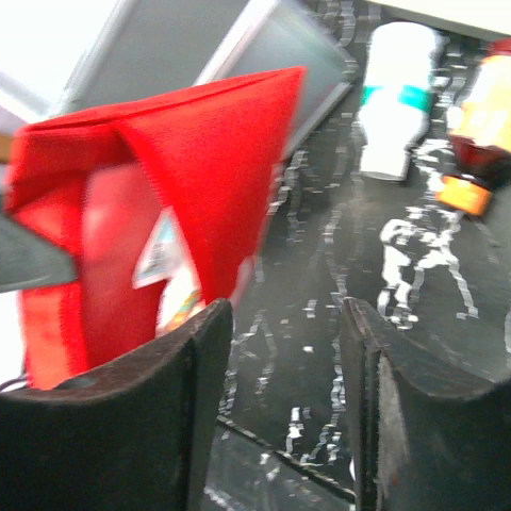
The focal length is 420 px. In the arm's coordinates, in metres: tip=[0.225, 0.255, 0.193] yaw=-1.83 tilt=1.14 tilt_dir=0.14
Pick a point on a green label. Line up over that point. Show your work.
Green label: at (412, 96)
Spot straight below the gripper: (454, 306)
Offset right in the picture ≈ -0.009 m
Offset up in the picture ≈ 0.139 m
Picture right, in the arm's axes = (cos(yaw), sin(yaw)) = (cos(-1.83), sin(-1.83)) = (-0.256, -0.967)
Picture up, in the arm's axes = (-sin(yaw), cos(yaw)) = (0.967, -0.256)
Move = offset right * picture right + offset up * picture up = -0.009 * (-0.256, -0.967) + 0.139 * (0.967, -0.256) = (0.137, -0.027) m
New position = tip + move = (0.225, 0.255) + (0.137, -0.027) = (0.362, 0.228) m
Length of the move = sqrt(0.137^2 + (-0.027)^2) = 0.140 m
Already lined up (within 0.02 m)? 0.140 >= 0.02, so no
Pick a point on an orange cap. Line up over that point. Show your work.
Orange cap: at (470, 197)
Spot straight below the gripper: (454, 306)
Offset right in the picture ≈ 0.024 m
Offset up in the picture ≈ 0.066 m
Picture right, in the arm's axes = (cos(yaw), sin(yaw)) = (cos(-1.83), sin(-1.83)) = (-0.256, -0.967)
Picture up, in the arm's axes = (-sin(yaw), cos(yaw)) = (0.967, -0.256)
Move = offset right * picture right + offset up * picture up = 0.024 * (-0.256, -0.967) + 0.066 * (0.967, -0.256) = (0.058, -0.040) m
New position = tip + move = (0.225, 0.255) + (0.058, -0.040) = (0.283, 0.215) m
Length of the move = sqrt(0.058^2 + (-0.040)^2) = 0.070 m
Already lined up (within 0.02 m)? 0.070 >= 0.02, so no
